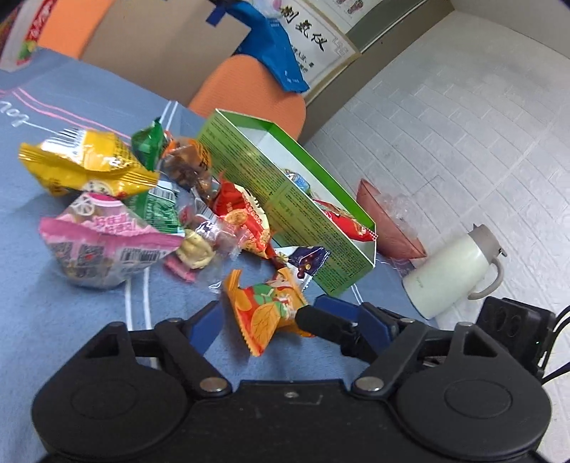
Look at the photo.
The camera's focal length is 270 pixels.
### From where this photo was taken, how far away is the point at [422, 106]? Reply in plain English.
I'd estimate 78.6 cm.

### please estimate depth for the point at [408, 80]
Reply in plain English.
Roughly 85.1 cm.

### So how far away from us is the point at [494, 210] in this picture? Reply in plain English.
Somewhere near 55.5 cm.

